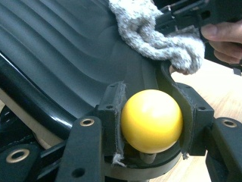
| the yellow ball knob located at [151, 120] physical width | 34mm. |
